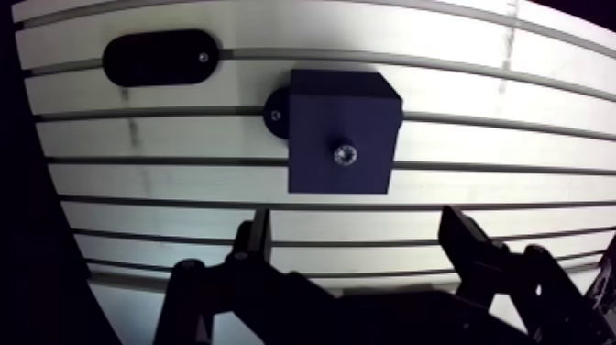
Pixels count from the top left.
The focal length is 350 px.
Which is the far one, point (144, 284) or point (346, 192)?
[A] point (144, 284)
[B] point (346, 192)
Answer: A
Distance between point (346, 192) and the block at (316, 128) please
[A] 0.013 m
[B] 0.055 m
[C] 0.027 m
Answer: B
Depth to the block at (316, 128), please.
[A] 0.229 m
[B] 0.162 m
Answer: A
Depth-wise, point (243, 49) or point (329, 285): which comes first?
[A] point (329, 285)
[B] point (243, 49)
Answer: B
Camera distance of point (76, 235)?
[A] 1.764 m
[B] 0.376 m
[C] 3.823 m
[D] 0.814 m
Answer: B
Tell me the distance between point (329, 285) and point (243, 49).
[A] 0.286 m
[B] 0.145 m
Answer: A
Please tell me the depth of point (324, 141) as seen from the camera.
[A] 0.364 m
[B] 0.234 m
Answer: B
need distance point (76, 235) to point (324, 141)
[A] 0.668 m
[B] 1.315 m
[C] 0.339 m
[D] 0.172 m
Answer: C
